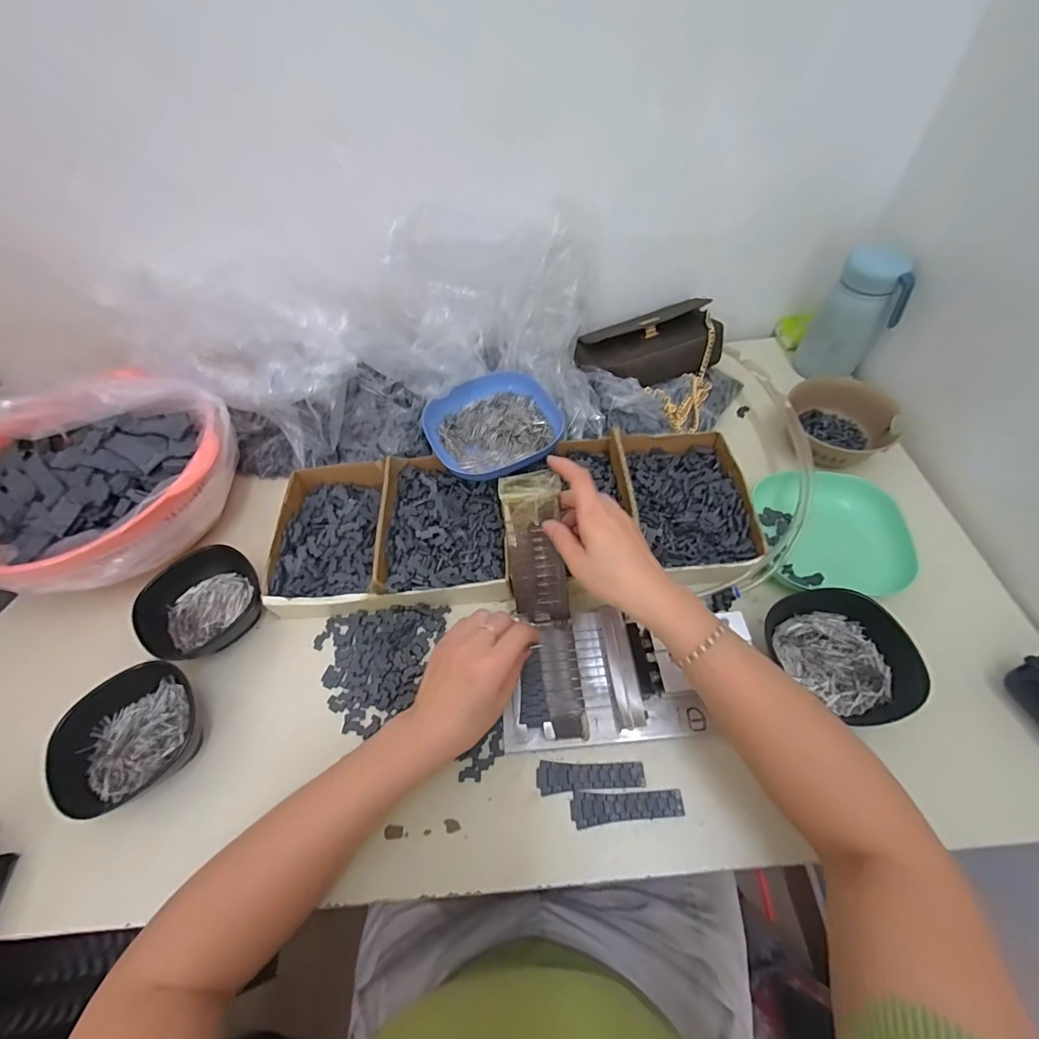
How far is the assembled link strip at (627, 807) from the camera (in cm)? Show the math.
Edges: (570, 812), (682, 798)
Real size ≈ 8.8 cm
Apparent size = √((682 - 570)² + (812 - 798)²) = 113 px
Focal length ≈ 470 px
Distance from the camera = focal length · real size / apparent size = 470 · 8.8 / 113 = 36.6 cm
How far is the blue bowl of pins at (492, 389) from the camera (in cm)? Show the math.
Edges: (435, 456), (552, 398)
Real size ≈ 15.0 cm
Apparent size = √((552 - 435)² + (456 - 398)²) = 131 px
Distance from the camera = focal length · real size / apparent size = 470 · 15.0 / 131 = 53.8 cm
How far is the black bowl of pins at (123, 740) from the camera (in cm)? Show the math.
Edges: (46, 787), (194, 694)
Real size ≈ 15.0 cm
Apparent size = √((194 - 46)² + (787 - 694)²) = 175 px
Distance from the camera = focal length · real size / apparent size = 470 · 15.0 / 175 = 40.3 cm
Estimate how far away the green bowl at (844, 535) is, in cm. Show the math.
Edges: (764, 534), (911, 535)
Real size ≈ 14.6 cm
Apparent size = √((911 - 764)² + (535 - 534)²) = 147 px
Distance from the camera = focal length · real size / apparent size = 470 · 14.6 / 147 = 46.7 cm
